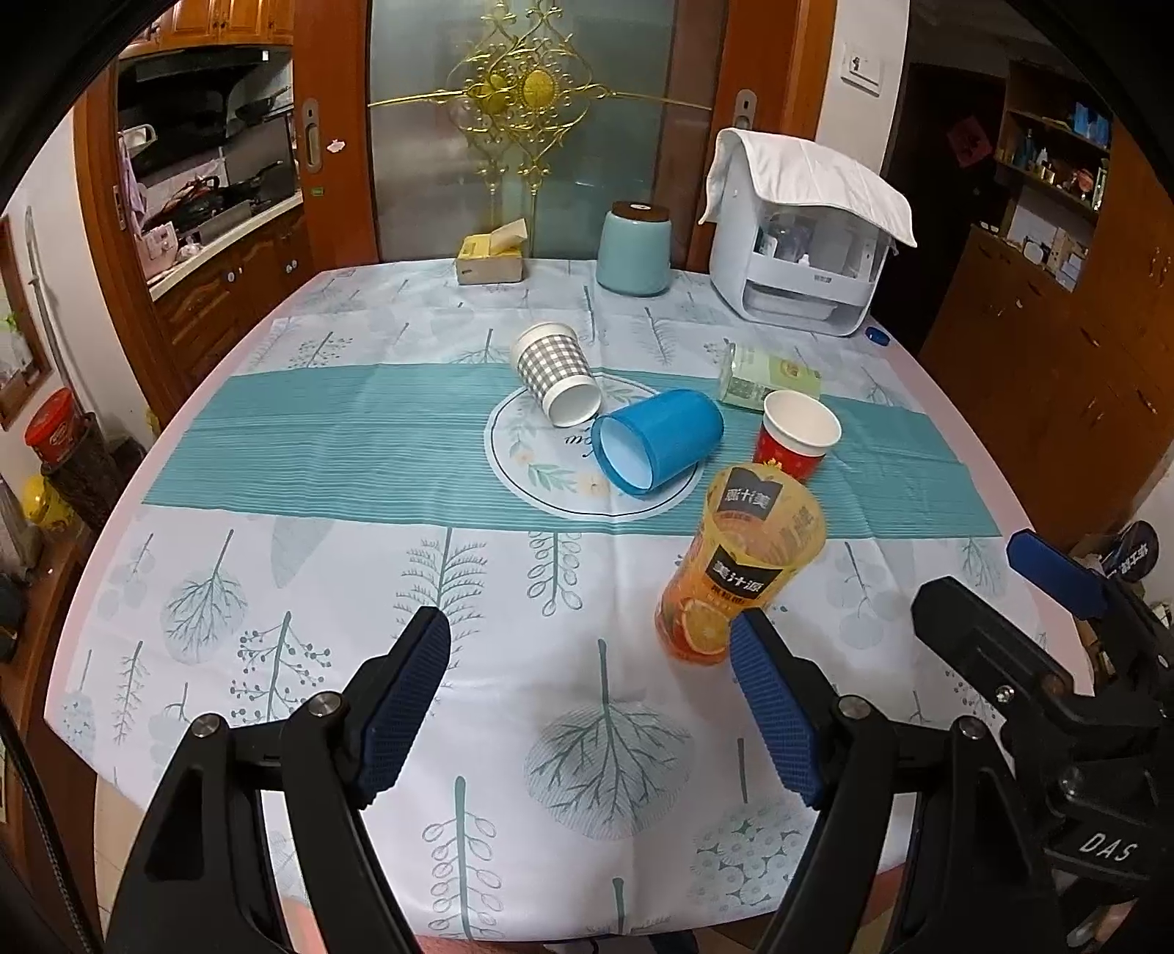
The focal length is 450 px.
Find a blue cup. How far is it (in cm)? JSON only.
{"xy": [646, 442], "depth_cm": 32.8}
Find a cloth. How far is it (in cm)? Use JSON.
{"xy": [792, 170], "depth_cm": 42.6}
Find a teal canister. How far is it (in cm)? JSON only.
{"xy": [637, 233], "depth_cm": 55.8}
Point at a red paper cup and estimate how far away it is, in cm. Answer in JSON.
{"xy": [800, 428], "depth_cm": 34.2}
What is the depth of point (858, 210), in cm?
43.1
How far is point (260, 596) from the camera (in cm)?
27.0
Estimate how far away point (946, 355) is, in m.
1.599
